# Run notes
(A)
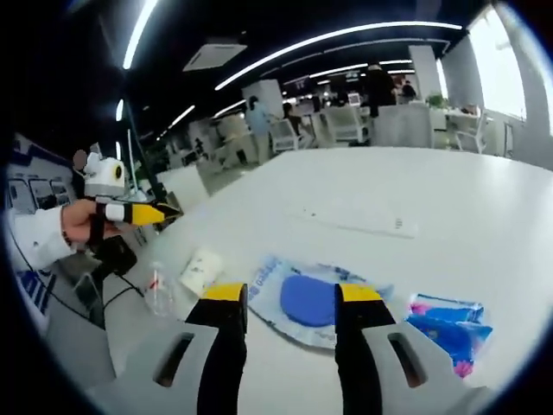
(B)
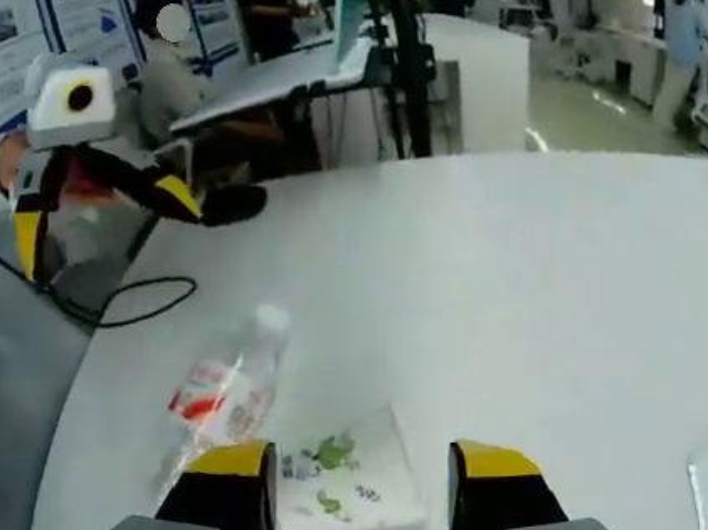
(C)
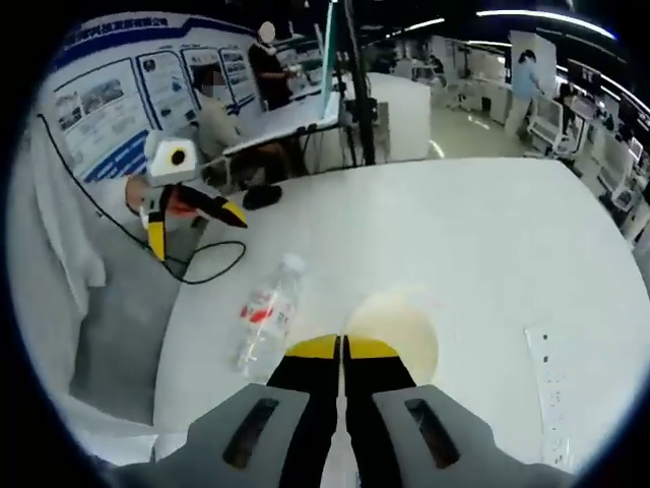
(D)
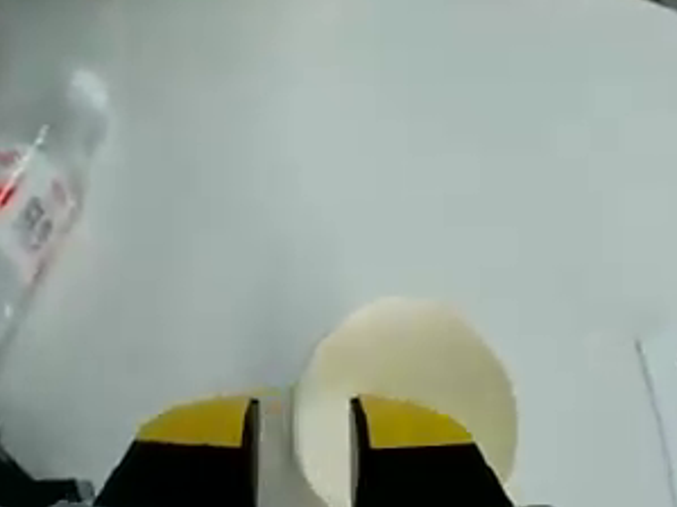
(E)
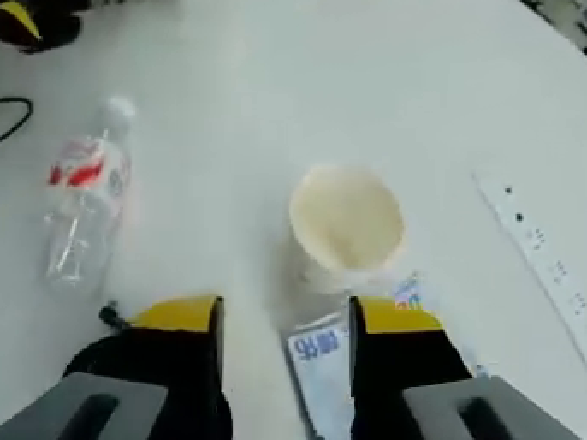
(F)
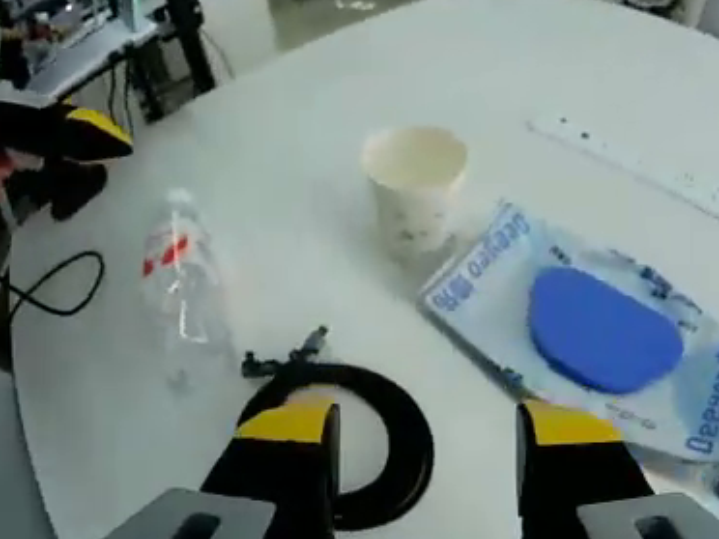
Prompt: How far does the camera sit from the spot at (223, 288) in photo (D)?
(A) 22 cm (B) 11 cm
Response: A

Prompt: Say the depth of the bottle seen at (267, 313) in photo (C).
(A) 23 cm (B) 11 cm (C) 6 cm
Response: A

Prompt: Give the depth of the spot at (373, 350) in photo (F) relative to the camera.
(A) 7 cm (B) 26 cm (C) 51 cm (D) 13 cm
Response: B

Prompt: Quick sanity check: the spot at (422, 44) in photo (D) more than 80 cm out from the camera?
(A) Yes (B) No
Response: B

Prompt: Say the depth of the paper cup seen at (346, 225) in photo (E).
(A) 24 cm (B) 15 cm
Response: A

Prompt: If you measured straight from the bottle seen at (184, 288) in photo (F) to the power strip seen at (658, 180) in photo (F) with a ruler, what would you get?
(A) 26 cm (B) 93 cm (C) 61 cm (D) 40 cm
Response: D

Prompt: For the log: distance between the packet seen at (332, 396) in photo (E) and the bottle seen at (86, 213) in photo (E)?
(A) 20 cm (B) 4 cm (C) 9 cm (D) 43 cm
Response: A

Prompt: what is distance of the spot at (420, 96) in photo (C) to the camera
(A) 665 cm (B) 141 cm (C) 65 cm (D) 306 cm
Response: B

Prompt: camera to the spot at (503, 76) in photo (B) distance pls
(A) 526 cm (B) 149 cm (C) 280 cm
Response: B

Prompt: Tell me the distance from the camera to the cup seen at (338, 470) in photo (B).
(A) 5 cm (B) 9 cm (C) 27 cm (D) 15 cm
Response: D

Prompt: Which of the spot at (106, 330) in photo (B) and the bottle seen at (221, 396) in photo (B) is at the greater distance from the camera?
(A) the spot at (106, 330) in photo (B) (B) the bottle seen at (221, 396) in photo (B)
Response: A

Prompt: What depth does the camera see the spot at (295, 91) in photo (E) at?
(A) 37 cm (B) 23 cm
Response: A

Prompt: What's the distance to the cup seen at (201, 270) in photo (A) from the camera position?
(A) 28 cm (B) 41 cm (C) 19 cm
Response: A

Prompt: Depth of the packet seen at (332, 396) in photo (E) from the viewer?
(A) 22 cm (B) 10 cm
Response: A

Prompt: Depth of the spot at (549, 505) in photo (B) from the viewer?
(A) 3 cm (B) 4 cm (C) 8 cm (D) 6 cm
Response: D

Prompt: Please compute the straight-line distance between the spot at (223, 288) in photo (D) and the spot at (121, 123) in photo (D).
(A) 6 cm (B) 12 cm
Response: B

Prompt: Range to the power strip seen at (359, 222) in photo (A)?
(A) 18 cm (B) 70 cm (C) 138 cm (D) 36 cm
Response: D

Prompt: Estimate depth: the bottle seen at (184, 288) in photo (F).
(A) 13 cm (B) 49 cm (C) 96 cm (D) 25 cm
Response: D

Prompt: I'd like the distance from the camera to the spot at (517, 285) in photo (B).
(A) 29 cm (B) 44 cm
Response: A

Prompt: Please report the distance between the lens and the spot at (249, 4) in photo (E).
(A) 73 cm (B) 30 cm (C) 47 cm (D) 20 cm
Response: C

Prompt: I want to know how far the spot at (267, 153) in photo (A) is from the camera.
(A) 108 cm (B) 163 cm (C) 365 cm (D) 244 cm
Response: C

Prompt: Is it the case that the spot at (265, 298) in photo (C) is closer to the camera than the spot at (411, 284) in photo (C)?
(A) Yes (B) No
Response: A

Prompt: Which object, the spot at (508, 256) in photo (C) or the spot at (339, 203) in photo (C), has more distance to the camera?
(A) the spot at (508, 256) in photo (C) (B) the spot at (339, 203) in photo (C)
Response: B

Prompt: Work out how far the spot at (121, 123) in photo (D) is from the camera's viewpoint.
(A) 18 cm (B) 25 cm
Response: B

